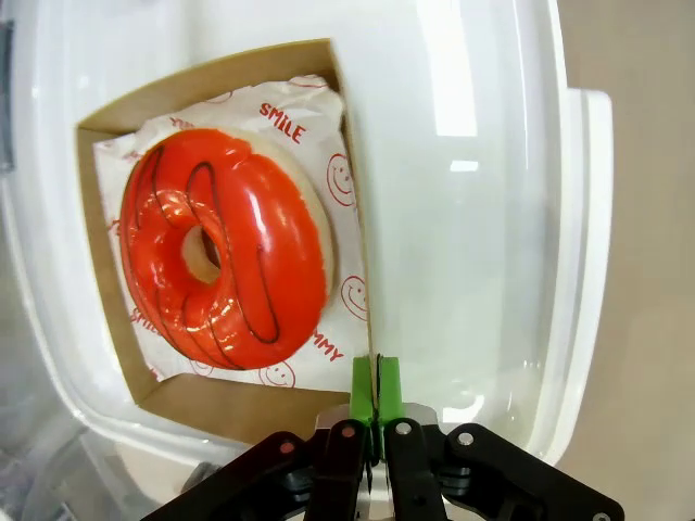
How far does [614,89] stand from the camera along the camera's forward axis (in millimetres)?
122

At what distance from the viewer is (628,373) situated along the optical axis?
0.520 feet

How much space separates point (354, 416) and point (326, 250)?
0.188ft

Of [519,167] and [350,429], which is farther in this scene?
[519,167]

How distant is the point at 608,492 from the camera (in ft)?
0.595

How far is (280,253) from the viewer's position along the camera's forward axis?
0.127 m

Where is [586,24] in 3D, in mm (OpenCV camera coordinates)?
(94, -104, 115)

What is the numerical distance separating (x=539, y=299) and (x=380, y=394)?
79 mm

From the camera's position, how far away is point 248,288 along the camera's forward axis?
13.2 cm

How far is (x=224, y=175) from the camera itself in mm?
124

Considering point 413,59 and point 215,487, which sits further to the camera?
point 413,59

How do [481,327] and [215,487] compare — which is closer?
[215,487]

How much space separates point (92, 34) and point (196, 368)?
194 mm

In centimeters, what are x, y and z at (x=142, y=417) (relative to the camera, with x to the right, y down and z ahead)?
(-13.5, 8.7, 21.4)

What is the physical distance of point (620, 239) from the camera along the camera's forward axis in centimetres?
14.1

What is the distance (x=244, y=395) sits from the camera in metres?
0.184

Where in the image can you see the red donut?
(223,262)

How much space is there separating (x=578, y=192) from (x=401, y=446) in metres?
0.099
